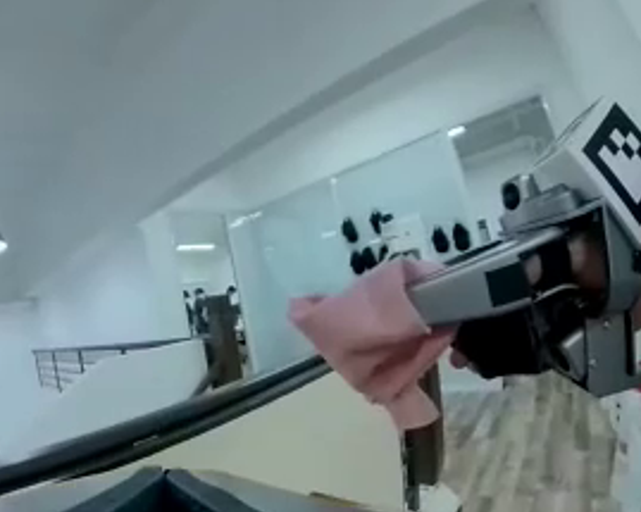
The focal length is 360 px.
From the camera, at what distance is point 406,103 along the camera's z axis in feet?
12.233

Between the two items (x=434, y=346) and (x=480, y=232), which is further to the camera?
(x=480, y=232)

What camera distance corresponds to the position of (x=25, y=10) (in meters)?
1.779

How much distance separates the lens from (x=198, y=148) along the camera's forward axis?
2.442m

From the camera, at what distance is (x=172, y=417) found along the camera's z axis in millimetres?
589

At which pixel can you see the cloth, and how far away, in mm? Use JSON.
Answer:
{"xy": [368, 336], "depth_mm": 206}

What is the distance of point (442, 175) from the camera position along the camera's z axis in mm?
3740

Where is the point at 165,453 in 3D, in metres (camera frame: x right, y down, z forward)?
(-0.232, 0.332, 0.504)

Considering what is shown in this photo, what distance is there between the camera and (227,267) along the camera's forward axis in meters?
4.462

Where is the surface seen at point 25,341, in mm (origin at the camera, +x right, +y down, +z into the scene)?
(-4340, 1291, 4042)

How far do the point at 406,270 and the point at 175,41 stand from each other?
9.786 ft

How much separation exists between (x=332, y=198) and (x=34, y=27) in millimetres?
3387

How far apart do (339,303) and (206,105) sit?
2.522 m

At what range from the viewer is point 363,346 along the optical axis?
0.209m

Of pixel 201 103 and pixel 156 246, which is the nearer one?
pixel 201 103

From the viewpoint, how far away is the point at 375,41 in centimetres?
177.3

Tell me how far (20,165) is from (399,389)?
4767 millimetres
